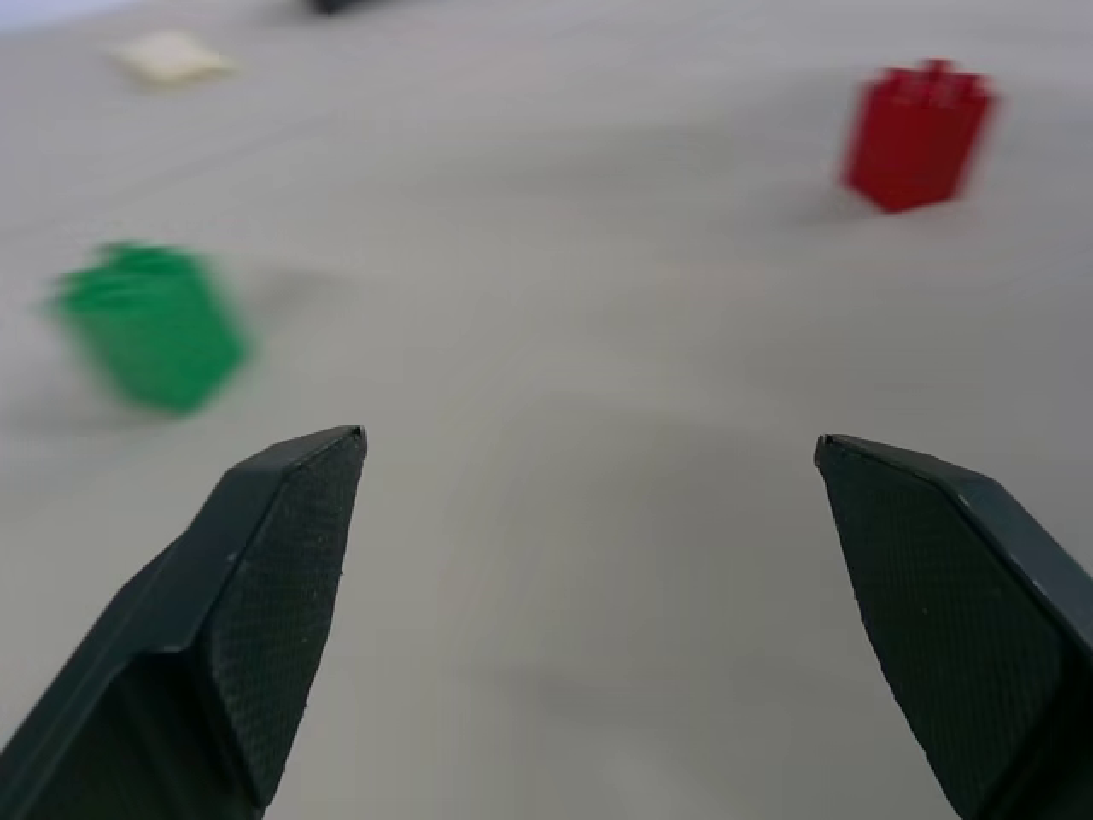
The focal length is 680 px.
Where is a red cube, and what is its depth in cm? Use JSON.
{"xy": [916, 137], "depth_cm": 23.8}
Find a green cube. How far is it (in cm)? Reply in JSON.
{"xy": [146, 311], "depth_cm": 18.7}
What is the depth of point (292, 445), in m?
0.09
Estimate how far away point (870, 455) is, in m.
0.09
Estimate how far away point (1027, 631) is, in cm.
6.1
